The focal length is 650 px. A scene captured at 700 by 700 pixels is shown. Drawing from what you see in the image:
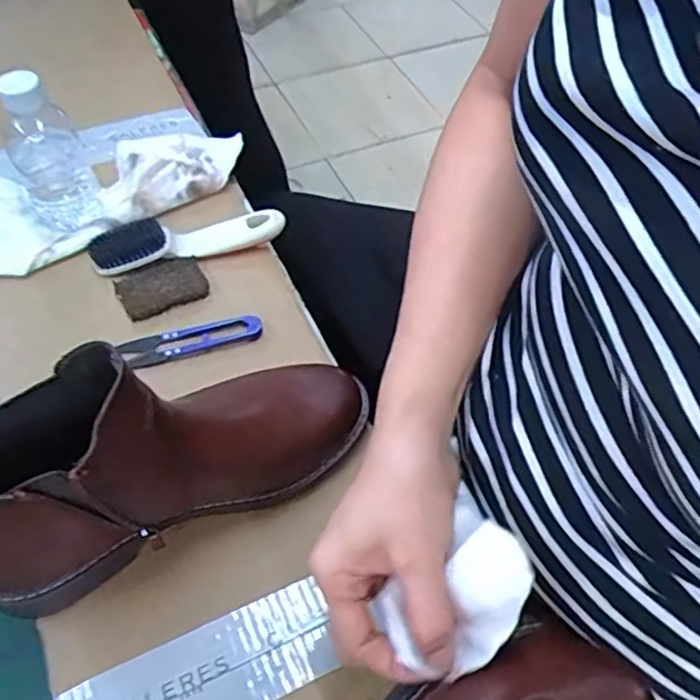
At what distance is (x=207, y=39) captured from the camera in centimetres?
96.7

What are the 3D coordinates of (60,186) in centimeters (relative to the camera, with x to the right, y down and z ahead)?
(-25.0, -14.2, 55.8)

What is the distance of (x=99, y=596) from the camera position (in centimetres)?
40.2

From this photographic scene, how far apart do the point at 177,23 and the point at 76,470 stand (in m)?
0.761

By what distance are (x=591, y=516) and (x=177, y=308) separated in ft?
1.190

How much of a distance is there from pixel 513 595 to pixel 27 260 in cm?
47.4

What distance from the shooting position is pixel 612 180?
21.2 centimetres

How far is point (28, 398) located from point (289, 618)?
20.4 centimetres

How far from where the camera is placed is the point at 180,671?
37.8 centimetres

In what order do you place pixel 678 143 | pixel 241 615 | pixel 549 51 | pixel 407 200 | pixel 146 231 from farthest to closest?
pixel 407 200 → pixel 146 231 → pixel 241 615 → pixel 549 51 → pixel 678 143

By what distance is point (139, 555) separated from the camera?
40.9 cm

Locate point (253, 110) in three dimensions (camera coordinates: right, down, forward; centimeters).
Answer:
(-18.0, -44.8, 120.9)

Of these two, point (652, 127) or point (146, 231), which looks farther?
point (146, 231)

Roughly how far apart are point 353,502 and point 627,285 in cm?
16.3

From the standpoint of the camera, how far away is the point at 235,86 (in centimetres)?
111.1

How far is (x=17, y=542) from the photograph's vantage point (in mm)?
338

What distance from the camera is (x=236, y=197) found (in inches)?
24.62

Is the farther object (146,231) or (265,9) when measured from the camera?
(265,9)

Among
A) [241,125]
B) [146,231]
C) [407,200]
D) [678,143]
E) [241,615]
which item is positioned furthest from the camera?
[407,200]

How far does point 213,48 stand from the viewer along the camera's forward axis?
1002 millimetres

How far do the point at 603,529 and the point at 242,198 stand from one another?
449 mm

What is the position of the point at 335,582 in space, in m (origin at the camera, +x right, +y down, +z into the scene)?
(-0.007, 0.111, 0.307)

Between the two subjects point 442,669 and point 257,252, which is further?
point 257,252
